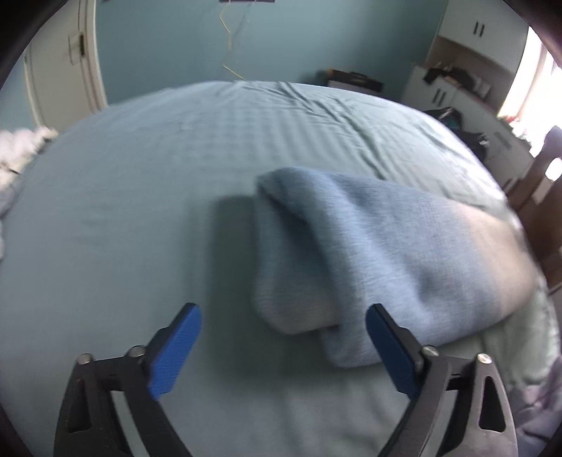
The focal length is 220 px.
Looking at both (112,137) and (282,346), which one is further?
(112,137)

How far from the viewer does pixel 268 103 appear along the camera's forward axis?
480 millimetres

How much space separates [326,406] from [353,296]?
0.12 metres

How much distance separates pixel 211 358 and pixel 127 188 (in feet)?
0.95

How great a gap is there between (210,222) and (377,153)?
0.36 metres

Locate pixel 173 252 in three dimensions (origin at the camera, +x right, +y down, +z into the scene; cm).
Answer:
(-13.4, 1.2, 23.6)

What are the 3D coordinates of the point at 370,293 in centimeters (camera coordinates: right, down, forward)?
(6.7, 4.0, 15.8)

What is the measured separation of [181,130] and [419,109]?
5.909 ft

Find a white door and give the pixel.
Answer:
(59, 70)

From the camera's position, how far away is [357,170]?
0.36m

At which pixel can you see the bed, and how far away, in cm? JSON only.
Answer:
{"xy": [147, 210], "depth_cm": 26.1}

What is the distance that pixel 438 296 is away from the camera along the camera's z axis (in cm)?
18.3

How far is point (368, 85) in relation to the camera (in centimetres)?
121.3

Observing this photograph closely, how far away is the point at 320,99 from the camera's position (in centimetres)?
54.6

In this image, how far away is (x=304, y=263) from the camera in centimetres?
20.1

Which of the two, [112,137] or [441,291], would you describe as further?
[112,137]

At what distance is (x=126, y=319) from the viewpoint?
0.599ft

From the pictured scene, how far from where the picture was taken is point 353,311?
155mm

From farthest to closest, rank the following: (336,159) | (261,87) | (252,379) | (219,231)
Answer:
(261,87), (336,159), (219,231), (252,379)
